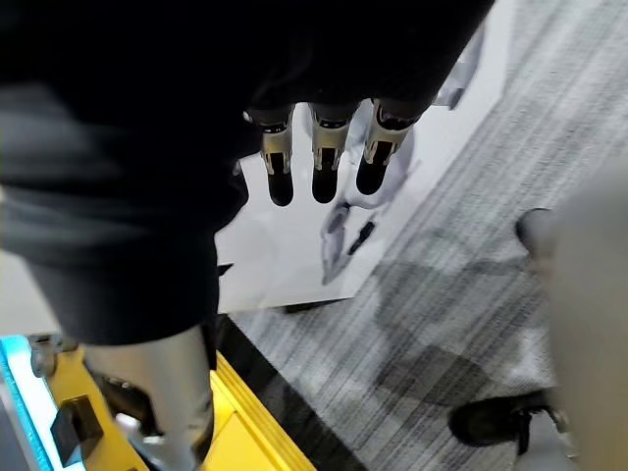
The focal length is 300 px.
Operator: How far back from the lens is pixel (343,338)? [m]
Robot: 0.613
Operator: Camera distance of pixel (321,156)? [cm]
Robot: 13.5
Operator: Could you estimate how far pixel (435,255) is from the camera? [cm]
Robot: 53.7
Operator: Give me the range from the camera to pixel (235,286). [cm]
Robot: 26.2
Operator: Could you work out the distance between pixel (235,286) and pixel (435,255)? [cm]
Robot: 40.8
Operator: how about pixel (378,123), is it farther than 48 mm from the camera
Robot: Yep.
